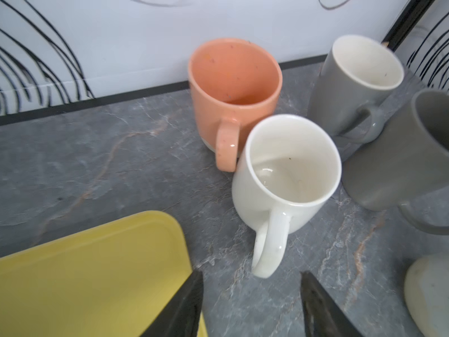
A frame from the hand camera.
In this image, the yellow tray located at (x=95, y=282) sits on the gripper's left.
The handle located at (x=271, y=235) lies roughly 47 mm from the fingertips.
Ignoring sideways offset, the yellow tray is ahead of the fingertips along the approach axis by 48 mm.
